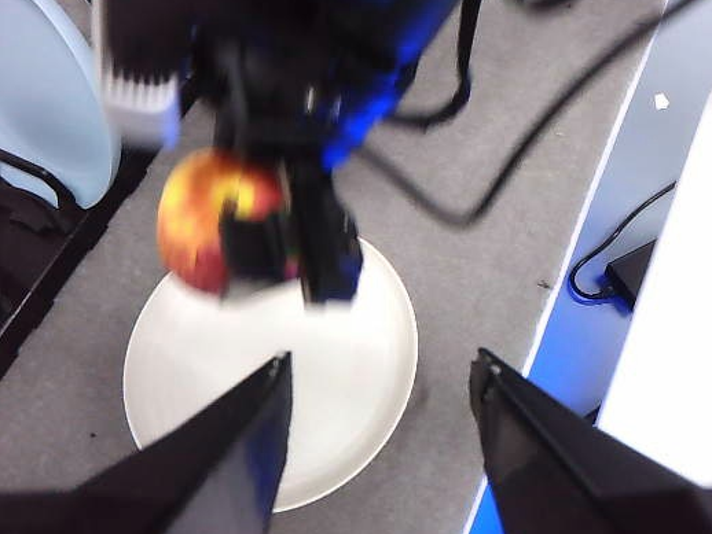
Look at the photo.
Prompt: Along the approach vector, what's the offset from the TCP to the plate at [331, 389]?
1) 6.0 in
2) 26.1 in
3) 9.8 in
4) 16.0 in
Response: 3

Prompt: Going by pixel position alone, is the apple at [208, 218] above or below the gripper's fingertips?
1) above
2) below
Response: 1

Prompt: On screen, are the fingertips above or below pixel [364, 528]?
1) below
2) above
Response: 2

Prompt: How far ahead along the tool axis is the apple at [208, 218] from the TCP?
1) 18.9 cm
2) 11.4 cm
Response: 2

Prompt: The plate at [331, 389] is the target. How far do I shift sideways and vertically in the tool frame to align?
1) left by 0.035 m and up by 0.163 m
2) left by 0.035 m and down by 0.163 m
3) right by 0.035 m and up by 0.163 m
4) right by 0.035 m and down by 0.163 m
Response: 2

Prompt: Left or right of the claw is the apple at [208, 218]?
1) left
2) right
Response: 1

